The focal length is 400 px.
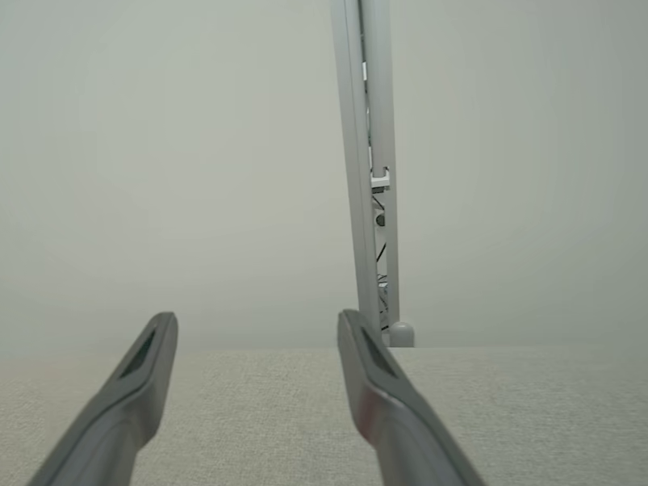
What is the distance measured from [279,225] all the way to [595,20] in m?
0.470

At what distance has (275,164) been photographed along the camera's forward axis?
0.637 m

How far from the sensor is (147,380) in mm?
76

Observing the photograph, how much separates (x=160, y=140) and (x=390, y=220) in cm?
39.2

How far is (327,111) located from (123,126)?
33.6cm

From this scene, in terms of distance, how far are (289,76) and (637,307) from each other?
0.604 meters

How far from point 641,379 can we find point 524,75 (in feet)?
1.298

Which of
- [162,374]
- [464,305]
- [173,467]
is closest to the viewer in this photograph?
[162,374]

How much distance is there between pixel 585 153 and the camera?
592 millimetres

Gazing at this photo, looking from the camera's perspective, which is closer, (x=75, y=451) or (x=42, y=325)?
(x=75, y=451)

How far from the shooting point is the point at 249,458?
26.3cm

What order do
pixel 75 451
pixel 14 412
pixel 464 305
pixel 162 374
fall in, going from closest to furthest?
pixel 75 451 → pixel 162 374 → pixel 14 412 → pixel 464 305

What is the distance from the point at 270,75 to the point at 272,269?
0.985 ft

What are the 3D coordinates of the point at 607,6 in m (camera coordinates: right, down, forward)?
(0.327, -0.274, 0.544)

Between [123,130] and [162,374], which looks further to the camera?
[123,130]

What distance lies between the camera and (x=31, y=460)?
0.875 ft

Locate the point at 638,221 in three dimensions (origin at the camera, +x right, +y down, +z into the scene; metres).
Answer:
(0.416, -0.026, 0.608)

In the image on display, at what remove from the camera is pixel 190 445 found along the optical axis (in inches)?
10.90

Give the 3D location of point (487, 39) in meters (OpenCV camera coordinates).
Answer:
(0.199, -0.254, 0.568)

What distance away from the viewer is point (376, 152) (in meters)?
0.626

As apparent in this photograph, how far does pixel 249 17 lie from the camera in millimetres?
580

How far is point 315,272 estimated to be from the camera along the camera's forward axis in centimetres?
68.2

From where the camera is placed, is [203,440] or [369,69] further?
[369,69]
